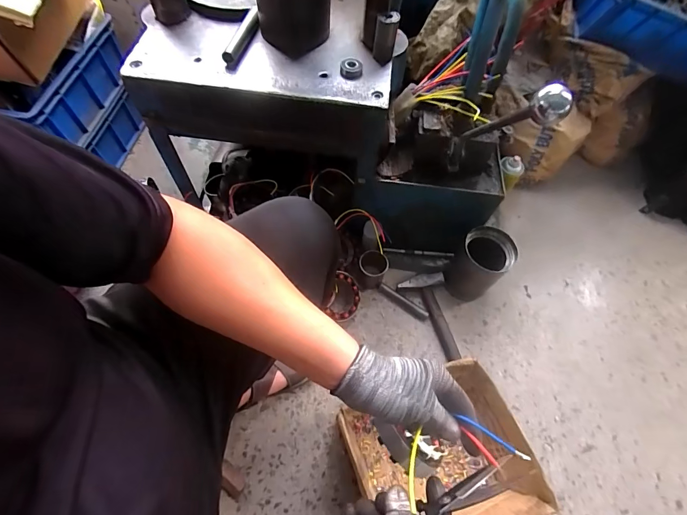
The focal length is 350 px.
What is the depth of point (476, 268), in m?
0.802
